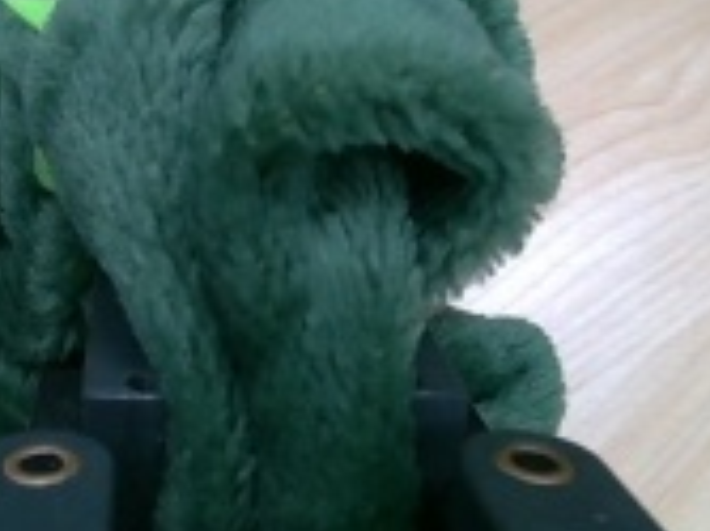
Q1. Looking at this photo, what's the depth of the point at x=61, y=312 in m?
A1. roughly 0.092 m

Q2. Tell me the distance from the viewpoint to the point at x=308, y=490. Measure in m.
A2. roughly 0.076 m

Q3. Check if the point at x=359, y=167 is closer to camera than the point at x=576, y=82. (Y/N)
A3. Y

